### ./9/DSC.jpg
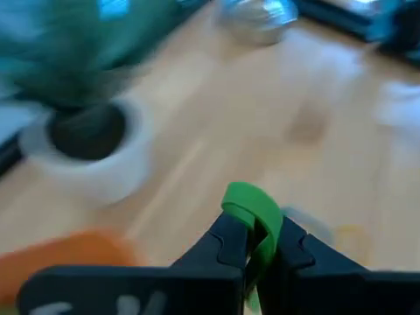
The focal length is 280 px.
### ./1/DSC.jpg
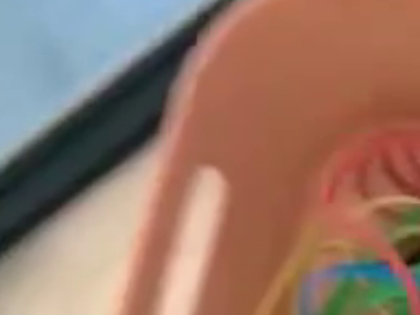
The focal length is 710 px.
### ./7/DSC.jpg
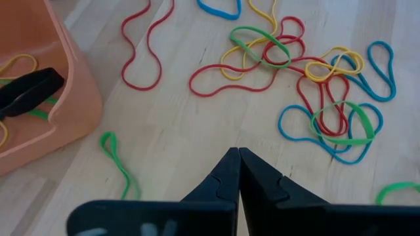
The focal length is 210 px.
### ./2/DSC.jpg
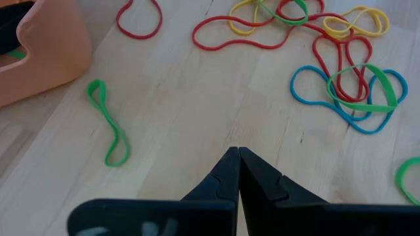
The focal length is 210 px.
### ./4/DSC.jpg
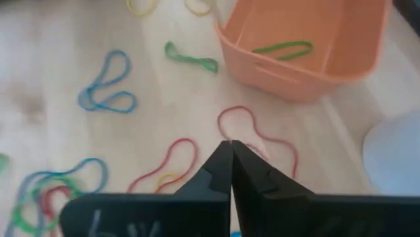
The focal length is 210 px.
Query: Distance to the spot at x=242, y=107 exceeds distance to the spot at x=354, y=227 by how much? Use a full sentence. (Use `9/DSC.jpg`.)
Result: The spot at x=242, y=107 is farther from the camera than the spot at x=354, y=227 by 0.085 m.
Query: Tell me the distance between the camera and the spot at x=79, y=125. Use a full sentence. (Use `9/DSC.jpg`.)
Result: Relative to the camera, the spot at x=79, y=125 sits at a depth of 0.241 m.
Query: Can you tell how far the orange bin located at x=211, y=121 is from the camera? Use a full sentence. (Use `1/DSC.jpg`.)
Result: The orange bin located at x=211, y=121 has a depth from the camera of 0.182 m.
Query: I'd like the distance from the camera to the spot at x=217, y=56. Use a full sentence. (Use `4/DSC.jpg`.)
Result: The spot at x=217, y=56 lies at roughly 0.275 m from the camera.
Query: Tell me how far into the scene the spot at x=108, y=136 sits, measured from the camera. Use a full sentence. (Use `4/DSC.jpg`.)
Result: The estimated depth of the spot at x=108, y=136 from the camera is 0.247 m.
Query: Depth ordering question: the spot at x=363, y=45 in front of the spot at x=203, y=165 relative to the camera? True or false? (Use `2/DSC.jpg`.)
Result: false
